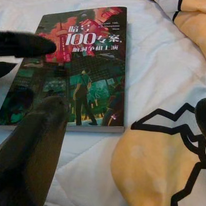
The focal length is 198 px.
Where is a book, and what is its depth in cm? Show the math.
Location: (72, 65)
Opposite edges: (21, 65), (126, 67)
Apparent size = sqrt((126 - 21)^2 + (67 - 65)^2) = 105 px
Physical size ≈ 13.8 cm
Distance from the camera = focal length * physical size / apparent size = 198 * 13.8 / 105 = 26.0 cm
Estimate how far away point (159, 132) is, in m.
0.167
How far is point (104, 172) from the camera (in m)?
0.187
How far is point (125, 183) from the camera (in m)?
0.164
